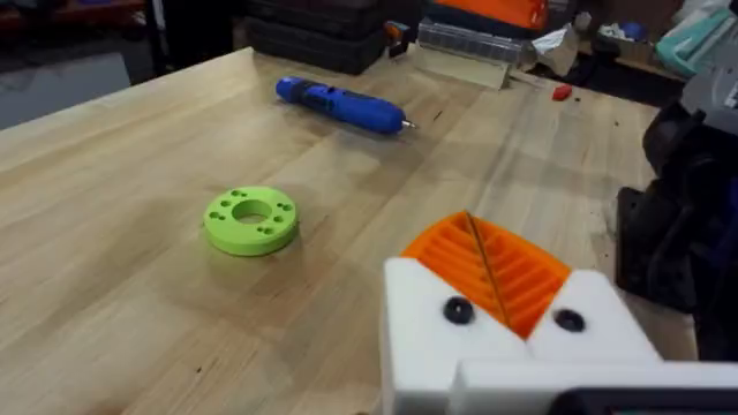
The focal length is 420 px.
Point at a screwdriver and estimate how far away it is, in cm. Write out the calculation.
Position in the image: (338, 104)
Endpoints: (277, 82), (410, 126)
Span in the image = sqrt((410 - 277)**2 + (126 - 82)**2) = 140 px
Actual span ~ 21.5 cm
Distance = focal length * actual span / span in the image = 420 * 21.5 / 140 = 64.5 cm
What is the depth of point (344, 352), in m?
0.32
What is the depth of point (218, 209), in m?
0.41
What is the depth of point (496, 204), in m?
0.51
